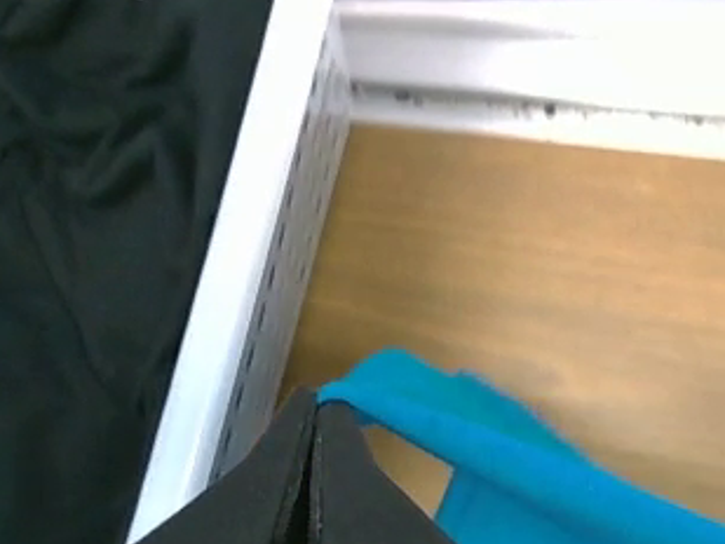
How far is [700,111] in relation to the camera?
0.880 feet

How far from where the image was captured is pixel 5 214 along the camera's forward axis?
290 millimetres

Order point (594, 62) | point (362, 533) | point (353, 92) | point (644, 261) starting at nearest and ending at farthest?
point (362, 533) → point (644, 261) → point (594, 62) → point (353, 92)

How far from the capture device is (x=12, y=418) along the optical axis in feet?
0.86

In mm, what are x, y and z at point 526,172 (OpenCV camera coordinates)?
(50, -30, 281)

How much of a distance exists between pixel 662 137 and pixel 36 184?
0.19 meters

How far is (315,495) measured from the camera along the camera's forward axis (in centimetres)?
9.7

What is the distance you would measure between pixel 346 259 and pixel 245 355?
94 mm

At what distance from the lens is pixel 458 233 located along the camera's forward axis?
11.16 inches

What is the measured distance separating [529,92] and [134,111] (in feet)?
0.40

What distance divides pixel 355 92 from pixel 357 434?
21.2 centimetres

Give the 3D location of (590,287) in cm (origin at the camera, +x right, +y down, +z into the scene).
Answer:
(6.5, 0.4, 26.5)

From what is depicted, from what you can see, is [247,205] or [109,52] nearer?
[247,205]

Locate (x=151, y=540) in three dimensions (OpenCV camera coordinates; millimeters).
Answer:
(-20, 25, 85)

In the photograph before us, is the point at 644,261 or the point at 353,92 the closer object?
the point at 644,261

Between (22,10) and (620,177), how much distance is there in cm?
19.8

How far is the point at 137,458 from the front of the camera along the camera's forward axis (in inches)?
9.71

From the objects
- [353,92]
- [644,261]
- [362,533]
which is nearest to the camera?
[362,533]

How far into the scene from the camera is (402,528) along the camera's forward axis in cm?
8.7

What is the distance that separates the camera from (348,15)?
323 mm

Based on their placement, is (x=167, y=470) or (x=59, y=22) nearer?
(x=167, y=470)

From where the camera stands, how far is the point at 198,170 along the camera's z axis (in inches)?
9.53

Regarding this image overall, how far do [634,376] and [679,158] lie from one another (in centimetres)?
6.5
